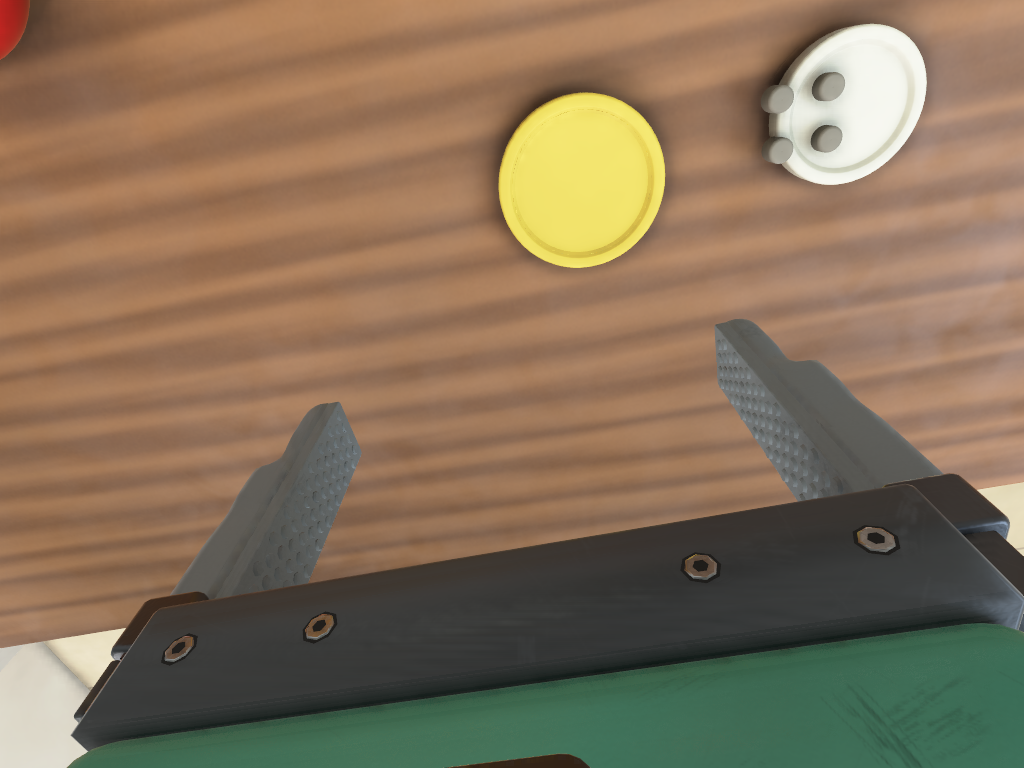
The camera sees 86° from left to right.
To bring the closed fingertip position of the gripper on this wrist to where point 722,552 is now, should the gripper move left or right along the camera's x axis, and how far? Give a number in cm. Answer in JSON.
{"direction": "right", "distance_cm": 2.2}

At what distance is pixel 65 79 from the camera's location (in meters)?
0.236

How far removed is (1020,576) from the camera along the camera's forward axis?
0.072m

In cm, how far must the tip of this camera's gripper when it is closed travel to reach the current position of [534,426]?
15.6

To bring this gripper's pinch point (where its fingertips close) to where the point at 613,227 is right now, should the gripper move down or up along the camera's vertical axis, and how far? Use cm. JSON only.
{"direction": "up", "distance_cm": 7.5}

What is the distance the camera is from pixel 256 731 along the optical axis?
62 millimetres

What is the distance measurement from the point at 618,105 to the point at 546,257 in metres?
0.070

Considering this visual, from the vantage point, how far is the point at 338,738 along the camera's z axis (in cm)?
5.9

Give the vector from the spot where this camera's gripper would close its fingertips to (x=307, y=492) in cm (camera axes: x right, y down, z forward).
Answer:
(-5.5, 2.5, -2.8)

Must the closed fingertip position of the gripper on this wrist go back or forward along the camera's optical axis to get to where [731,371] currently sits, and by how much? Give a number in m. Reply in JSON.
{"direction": "back", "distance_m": 0.020}

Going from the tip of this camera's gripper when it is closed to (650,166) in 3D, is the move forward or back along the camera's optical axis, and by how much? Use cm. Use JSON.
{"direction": "forward", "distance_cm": 7.7}

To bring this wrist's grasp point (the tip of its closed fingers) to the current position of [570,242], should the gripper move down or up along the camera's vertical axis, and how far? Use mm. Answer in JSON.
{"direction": "up", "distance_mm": 69}

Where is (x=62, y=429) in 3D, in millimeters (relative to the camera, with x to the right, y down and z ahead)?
(-264, 27, 323)

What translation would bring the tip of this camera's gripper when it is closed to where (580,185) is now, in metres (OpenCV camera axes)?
(0.026, -0.092, 0.082)

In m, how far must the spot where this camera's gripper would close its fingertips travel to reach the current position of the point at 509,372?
0.138

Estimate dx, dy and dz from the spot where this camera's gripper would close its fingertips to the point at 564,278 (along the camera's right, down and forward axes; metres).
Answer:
(0.022, -0.056, 0.112)

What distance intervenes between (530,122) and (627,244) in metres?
0.069

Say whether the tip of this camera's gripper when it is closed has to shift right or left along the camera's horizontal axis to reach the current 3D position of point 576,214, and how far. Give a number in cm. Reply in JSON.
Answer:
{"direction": "right", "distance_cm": 2.5}

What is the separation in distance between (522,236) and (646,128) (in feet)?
0.228

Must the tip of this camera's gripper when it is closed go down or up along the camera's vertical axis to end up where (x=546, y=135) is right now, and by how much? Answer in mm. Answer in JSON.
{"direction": "up", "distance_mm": 110}
